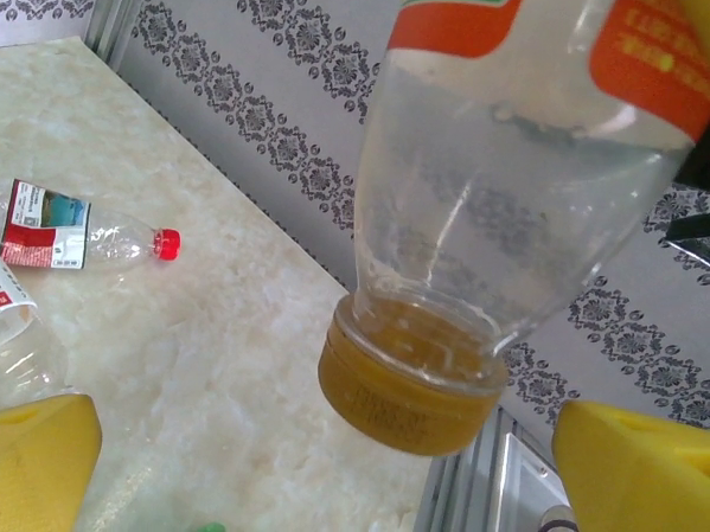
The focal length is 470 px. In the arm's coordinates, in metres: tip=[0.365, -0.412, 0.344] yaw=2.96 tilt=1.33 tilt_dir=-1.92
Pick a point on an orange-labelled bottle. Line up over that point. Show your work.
Orange-labelled bottle: at (473, 200)
Spot straight below the gripper: below the picture
Offset right in the picture ≈ -0.001 m
Offset up in the picture ≈ 0.022 m
Picture right, in the arm's axes = (cos(yaw), sin(yaw)) = (cos(2.96), sin(2.96)) = (-0.984, 0.181)
Picture up, in the arm's axes = (-sin(yaw), cos(yaw)) = (-0.181, -0.984)
Move = offset right × picture right + offset up × picture up = -0.001 × (-0.984, 0.181) + 0.022 × (-0.181, -0.984) = (-0.003, -0.022) m
Target = tip + move = (0.365, -0.412) + (-0.003, -0.022) = (0.362, -0.434) m
Distance to move = √((-0.003)² + (-0.022)²) = 0.022 m
Lined up to begin with (within 0.02 m)? 0.022 ≥ 0.02, so no
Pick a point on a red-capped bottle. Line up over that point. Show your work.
Red-capped bottle: at (70, 234)
Spot straight below the gripper: below the picture
Offset right in the picture ≈ -0.087 m
Offset up in the picture ≈ 0.263 m
Picture right, in the arm's axes = (cos(yaw), sin(yaw)) = (cos(2.96), sin(2.96)) = (-0.984, 0.181)
Picture up, in the arm's axes = (-sin(yaw), cos(yaw)) = (-0.181, -0.984)
Move = offset right × picture right + offset up × picture up = -0.087 × (-0.984, 0.181) + 0.263 × (-0.181, -0.984) = (0.038, -0.275) m
Target = tip + move = (0.365, -0.412) + (0.038, -0.275) = (0.403, -0.687) m
Distance to move = √(0.038² + (-0.275)²) = 0.278 m
Lined up to begin with (within 0.02 m)? 0.278 ≥ 0.02, so no
